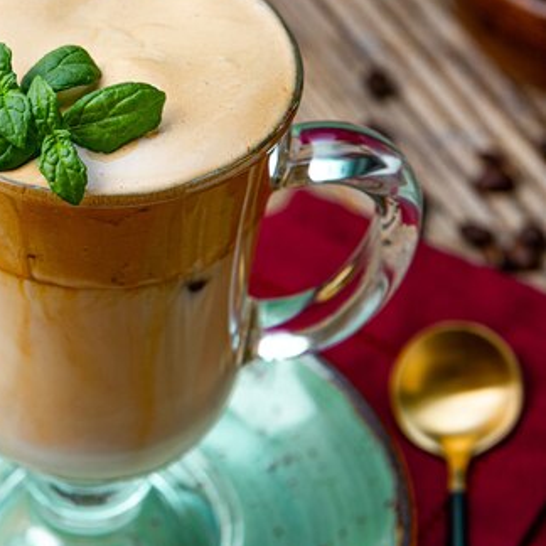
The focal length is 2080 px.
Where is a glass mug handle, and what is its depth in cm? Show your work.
Position in the image: (368, 256)
Opposite edges: (314, 349), (369, 130)
Size in the image = √((369 - 314)² + (349 - 130)²) = 226 px
Actual size ≈ 4.5 cm
Distance from the camera = focal length · actual size / size in the image = 2080 · 4.5 / 226 = 41.4 cm
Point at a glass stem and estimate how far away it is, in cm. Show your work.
Position in the image: (86, 504)
Opposite edges: (34, 501), (139, 506)
Size in the image = √((139 - 34)² + (506 - 501)²) = 105 px
Actual size ≈ 2.3 cm
Distance from the camera = focal length · actual size / size in the image = 2080 · 2.3 / 105 = 45.6 cm
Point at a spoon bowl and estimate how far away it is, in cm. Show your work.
Position in the image: (457, 388)
Opposite edges: (396, 413), (516, 363)
Size in the image = √((516 - 396)² + (413 - 363)²) = 130 px
Actual size ≈ 3.1 cm
Distance from the camera = focal length · actual size / size in the image = 2080 · 3.1 / 130 = 49.6 cm
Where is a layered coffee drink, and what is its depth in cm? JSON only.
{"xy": [142, 230], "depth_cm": 37.5}
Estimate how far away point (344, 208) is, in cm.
54.0
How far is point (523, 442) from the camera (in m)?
0.489
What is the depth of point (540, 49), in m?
0.585
